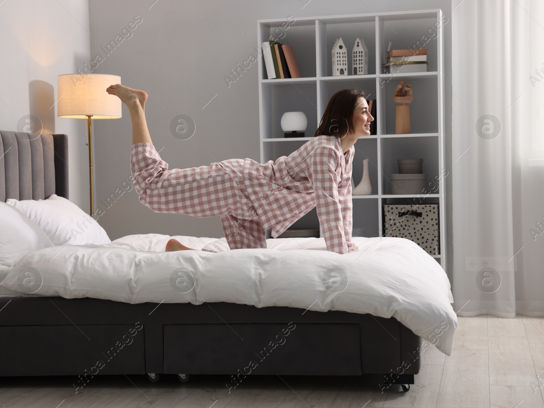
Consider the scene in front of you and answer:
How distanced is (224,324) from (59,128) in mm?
2217

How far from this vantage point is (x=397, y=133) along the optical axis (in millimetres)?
3535

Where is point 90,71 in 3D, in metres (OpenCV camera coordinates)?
(-1.28, -0.94, 4.08)

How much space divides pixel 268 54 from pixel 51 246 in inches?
69.4

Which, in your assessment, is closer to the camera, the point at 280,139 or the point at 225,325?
the point at 225,325

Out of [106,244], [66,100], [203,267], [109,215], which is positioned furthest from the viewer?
[109,215]

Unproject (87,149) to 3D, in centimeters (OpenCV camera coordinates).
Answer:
(-130, -38, 407)

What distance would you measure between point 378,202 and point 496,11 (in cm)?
131

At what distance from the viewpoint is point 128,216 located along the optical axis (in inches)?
161

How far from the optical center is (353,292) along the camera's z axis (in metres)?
1.91

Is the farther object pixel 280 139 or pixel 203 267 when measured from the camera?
pixel 280 139

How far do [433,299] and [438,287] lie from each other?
19 cm

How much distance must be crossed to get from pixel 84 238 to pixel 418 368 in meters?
1.71

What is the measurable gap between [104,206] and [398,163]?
2.07m

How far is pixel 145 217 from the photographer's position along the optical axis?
161 inches

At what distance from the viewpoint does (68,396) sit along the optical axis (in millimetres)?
2033

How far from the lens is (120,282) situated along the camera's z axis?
79.0 inches

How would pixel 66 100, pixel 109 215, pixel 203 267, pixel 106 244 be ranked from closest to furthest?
1. pixel 203 267
2. pixel 106 244
3. pixel 66 100
4. pixel 109 215

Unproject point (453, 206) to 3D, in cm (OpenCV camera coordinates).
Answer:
(109, 1, 352)

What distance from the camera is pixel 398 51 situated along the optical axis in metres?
3.46

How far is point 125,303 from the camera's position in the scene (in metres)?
2.05

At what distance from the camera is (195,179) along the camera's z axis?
2495 millimetres

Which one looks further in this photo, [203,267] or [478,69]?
[478,69]
